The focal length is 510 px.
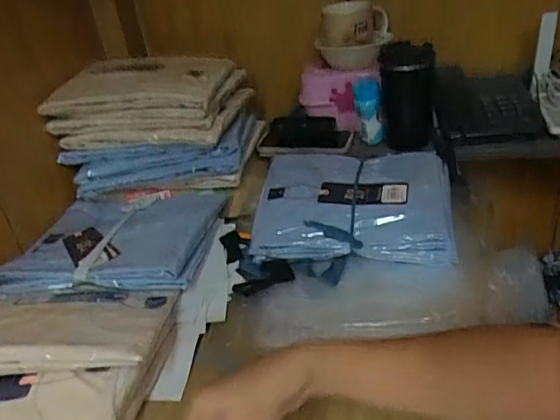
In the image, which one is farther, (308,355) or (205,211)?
(205,211)

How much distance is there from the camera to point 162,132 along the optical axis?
2.477 feet

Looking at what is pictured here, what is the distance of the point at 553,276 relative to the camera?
1014 millimetres

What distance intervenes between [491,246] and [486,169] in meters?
0.270

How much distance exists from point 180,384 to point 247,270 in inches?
7.21

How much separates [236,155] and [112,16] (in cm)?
39.1

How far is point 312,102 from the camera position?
911 millimetres

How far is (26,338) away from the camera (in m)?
0.501

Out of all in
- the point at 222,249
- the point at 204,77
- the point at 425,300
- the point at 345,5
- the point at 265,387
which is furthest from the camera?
the point at 345,5

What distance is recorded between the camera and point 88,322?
0.538 meters

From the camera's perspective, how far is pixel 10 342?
1.609 ft

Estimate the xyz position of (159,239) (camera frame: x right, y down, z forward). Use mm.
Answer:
(-158, 39, 675)

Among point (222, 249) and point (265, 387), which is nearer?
point (265, 387)

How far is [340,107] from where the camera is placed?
0.866 m

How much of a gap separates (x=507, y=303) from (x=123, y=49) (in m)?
0.867

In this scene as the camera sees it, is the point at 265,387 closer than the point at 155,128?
Yes

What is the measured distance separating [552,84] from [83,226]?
2.561ft

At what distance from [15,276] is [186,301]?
0.228m

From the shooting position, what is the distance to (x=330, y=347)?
364 mm

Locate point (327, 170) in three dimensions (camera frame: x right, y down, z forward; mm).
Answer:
(69, -57, 736)

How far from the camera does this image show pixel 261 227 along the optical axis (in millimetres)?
674

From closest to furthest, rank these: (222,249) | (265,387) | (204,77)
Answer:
1. (265,387)
2. (222,249)
3. (204,77)

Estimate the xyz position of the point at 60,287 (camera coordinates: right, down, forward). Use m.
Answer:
(-0.273, 0.097, 0.647)
